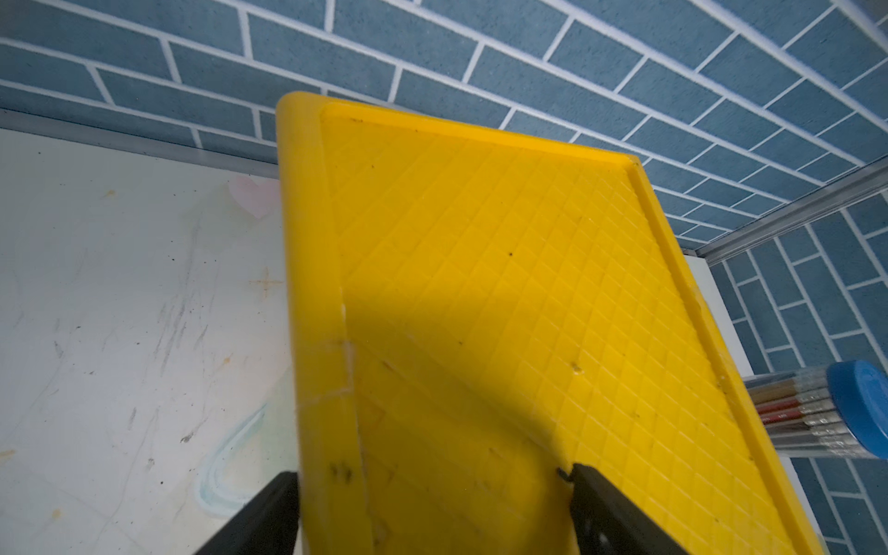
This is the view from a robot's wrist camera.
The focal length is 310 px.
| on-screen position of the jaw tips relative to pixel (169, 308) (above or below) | below |
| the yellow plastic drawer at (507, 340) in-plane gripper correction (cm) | right: 2, then up: 3 |
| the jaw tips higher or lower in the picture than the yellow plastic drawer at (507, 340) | lower |
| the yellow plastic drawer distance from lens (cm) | 11 |
